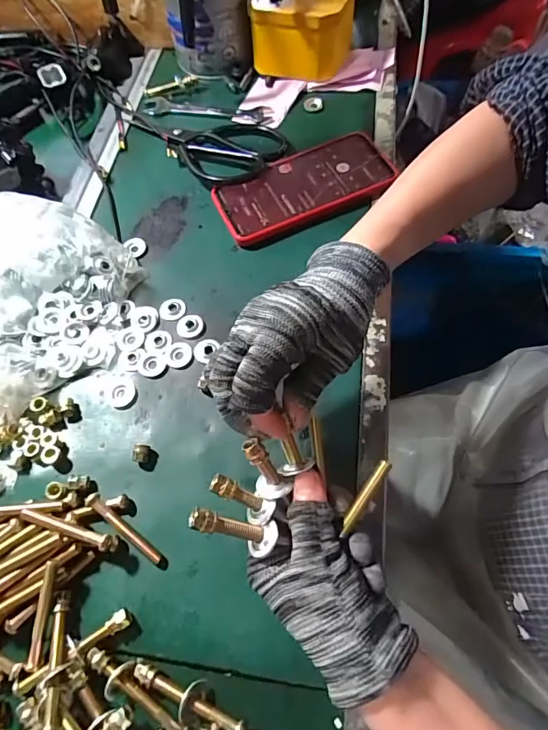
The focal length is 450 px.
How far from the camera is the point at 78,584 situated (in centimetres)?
28.7

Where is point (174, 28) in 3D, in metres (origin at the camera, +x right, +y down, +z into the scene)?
(-0.111, -0.375, 0.498)

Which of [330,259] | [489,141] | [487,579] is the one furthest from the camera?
[487,579]

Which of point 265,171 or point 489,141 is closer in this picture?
point 489,141

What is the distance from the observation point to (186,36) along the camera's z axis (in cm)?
49.0

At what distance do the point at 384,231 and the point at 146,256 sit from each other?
22.9cm

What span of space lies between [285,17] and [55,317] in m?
0.376

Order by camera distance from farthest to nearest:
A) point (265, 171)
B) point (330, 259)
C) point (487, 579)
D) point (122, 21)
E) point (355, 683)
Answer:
point (122, 21)
point (265, 171)
point (487, 579)
point (330, 259)
point (355, 683)

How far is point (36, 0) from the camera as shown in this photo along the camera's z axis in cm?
54.1

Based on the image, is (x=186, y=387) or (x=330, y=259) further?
(x=186, y=387)

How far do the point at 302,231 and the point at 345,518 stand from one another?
26.3 centimetres

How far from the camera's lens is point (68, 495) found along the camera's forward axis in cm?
30.6

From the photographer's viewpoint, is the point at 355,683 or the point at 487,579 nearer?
the point at 355,683

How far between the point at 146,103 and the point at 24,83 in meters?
0.156

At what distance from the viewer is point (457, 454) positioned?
418 millimetres

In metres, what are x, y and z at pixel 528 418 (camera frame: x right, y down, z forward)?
(0.208, 0.044, 0.366)

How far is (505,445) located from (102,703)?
33.8 centimetres

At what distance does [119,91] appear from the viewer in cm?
52.6

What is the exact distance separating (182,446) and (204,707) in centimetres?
15.6

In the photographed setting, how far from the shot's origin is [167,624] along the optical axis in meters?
0.274

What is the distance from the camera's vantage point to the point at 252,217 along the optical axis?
1.334 ft

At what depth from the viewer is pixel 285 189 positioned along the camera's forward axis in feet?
1.375

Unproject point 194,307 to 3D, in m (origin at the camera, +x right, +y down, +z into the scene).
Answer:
(-0.068, -0.049, 0.382)
